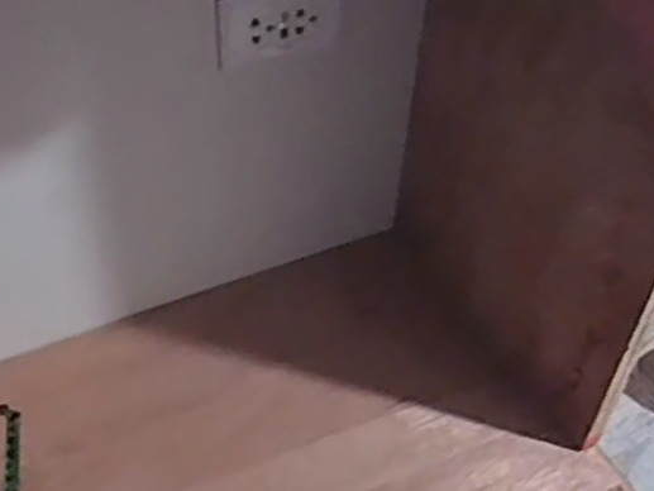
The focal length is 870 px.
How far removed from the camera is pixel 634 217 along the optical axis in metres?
0.64

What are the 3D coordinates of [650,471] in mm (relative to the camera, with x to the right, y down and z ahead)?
(295, 206, 802)

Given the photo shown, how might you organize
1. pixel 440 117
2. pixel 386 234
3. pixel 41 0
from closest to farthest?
pixel 41 0, pixel 440 117, pixel 386 234

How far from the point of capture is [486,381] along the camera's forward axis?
87.2 cm

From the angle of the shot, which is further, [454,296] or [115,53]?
[454,296]

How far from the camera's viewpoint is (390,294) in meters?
0.95

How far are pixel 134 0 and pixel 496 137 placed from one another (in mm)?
351

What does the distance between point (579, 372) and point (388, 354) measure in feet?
0.75

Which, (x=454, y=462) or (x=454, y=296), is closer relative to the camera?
(x=454, y=462)

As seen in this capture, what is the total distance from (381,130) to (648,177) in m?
0.35

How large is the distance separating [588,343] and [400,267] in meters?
0.30

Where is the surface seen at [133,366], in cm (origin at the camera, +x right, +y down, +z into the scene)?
(-18.2, 11.4, 80.9)

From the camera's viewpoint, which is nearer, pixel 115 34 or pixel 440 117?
pixel 115 34

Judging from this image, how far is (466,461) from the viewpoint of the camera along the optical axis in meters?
0.79

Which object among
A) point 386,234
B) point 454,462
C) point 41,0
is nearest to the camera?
point 41,0

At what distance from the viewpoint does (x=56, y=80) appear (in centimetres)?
74.6

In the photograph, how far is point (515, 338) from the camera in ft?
2.72

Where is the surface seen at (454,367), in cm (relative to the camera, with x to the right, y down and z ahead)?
(13.3, 12.7, 91.1)

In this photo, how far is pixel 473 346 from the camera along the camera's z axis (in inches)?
34.81

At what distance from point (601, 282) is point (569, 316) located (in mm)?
61

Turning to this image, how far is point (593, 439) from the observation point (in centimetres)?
79.5

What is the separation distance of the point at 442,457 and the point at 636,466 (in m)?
0.18

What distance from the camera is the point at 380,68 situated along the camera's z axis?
849 millimetres
